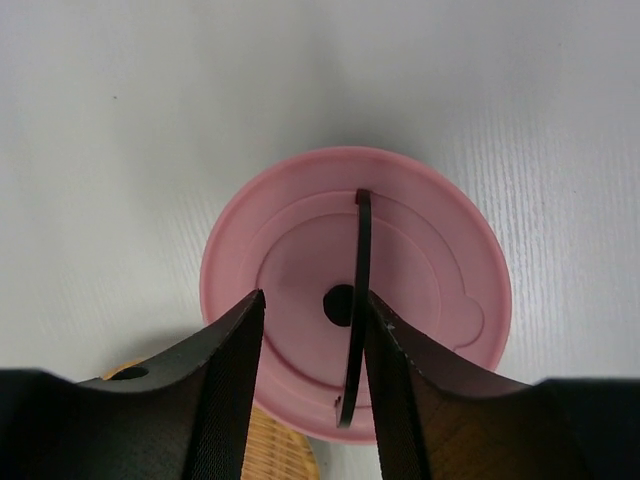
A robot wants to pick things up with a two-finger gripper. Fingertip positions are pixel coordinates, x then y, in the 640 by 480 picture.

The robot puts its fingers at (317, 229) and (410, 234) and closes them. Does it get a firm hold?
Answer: Yes

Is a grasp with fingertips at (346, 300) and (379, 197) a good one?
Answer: No

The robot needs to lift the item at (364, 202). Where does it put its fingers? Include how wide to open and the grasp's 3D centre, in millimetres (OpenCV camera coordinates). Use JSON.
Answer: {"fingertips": [[331, 234], [396, 237]], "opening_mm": 27, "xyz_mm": [18, -3, 164]}

